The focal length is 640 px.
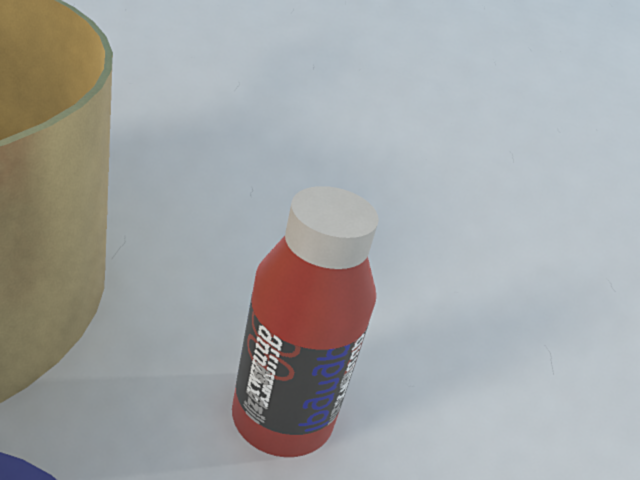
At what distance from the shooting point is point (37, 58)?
320 mm

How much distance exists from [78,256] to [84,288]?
0.022 m

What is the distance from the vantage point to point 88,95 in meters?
0.229

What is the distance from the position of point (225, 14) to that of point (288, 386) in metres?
0.536

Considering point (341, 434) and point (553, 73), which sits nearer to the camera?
point (341, 434)

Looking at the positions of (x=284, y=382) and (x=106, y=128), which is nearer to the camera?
(x=284, y=382)

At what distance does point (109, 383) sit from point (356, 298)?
0.122 m

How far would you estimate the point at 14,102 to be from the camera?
340 millimetres

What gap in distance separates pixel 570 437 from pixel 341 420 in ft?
0.360

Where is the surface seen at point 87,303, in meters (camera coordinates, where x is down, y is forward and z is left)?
(0.028, 0.285, 0.104)

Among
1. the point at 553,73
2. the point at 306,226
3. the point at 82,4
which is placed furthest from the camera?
the point at 553,73

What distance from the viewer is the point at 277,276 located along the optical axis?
21.9 cm

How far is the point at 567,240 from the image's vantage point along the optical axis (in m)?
0.441

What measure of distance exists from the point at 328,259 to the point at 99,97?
0.106 meters

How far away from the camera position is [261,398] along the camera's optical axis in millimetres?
244

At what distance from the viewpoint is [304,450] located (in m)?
0.260

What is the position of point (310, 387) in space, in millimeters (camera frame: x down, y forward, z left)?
(54, 235, 3)

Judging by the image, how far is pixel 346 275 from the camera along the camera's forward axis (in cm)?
21.5

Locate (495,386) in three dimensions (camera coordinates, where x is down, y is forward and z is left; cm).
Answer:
(7.2, 31.5, -8.7)

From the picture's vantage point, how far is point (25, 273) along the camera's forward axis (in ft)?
0.751

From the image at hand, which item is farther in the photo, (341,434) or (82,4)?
(82,4)

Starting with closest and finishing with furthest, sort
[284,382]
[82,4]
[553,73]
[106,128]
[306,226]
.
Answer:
[306,226]
[284,382]
[106,128]
[82,4]
[553,73]

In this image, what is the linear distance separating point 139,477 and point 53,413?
0.046m
